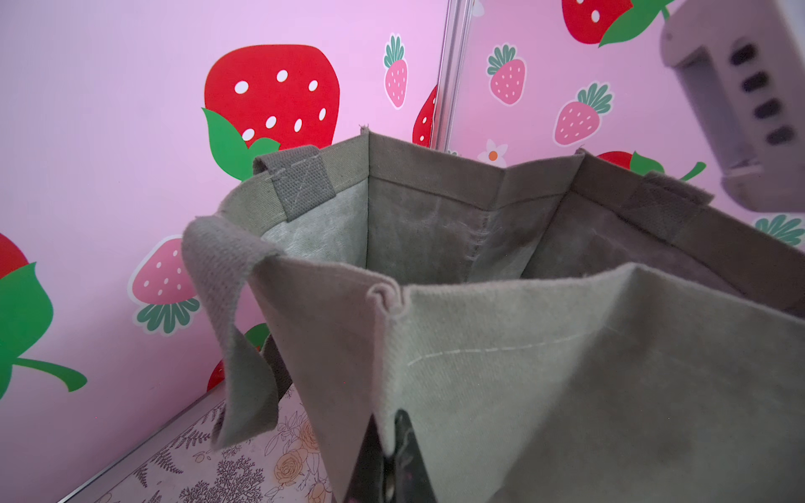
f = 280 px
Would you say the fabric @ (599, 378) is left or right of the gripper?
Right, no doubt.
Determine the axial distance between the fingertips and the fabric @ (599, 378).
Still 20 mm.
